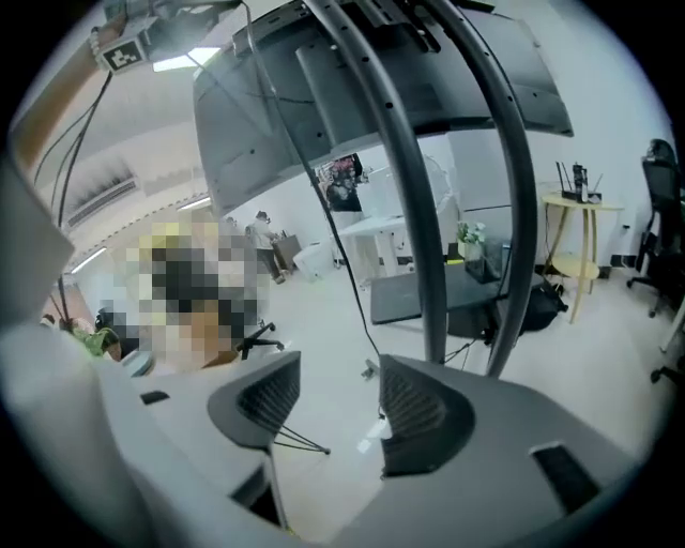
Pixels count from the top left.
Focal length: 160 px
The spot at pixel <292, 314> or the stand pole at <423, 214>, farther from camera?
The spot at pixel <292, 314>.

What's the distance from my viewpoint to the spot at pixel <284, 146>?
Around 28.6 cm.

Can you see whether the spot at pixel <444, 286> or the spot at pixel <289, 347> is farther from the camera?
Probably the spot at pixel <289, 347>.

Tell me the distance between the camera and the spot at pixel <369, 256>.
Maybe 166.1 cm.

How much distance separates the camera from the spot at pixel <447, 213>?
The depth is 120.3 cm.

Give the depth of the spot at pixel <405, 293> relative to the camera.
Looks like 42.5 cm.

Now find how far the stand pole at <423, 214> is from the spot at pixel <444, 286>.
Best guess: 13.3 cm.

